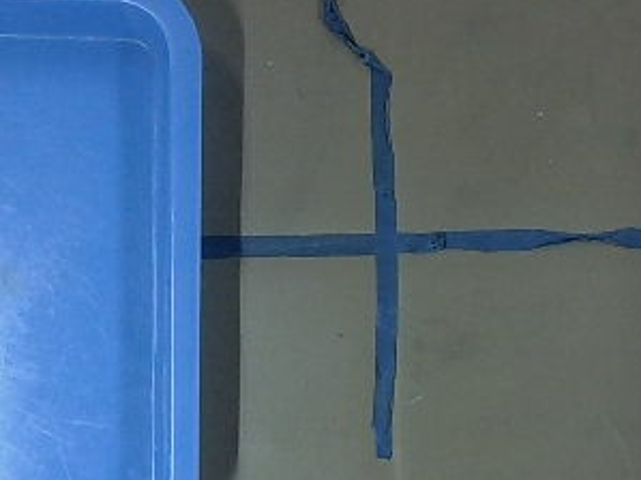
Question: Work out how far the spot at pixel column 67, row 155 is from the camera's viewpoint.
Answer: around 462 mm

Question: Estimate the distance that separates the spot at pixel column 571, row 108 and the spot at pixel column 457, row 307.
Answer: around 104 mm

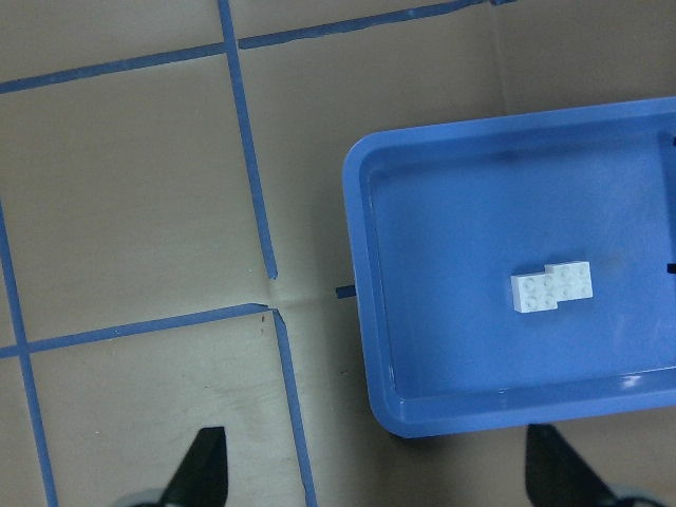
Question: Work out how far the spot at pixel column 433, row 437 is from the camera's viewpoint.
Answer: around 455 mm

Question: Estimate the distance that separates the spot at pixel column 386, row 287 and the spot at pixel column 67, row 426.
Answer: around 325 mm

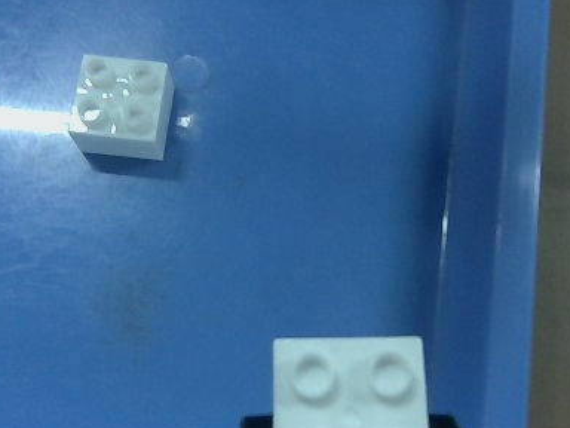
Question: Work out how far the spot at pixel column 245, row 177 is from the camera's viewpoint.
Answer: around 264 mm

Question: Estimate the distance that separates the spot at pixel column 407, row 86 and the spot at pixel column 480, row 88.
Answer: around 29 mm

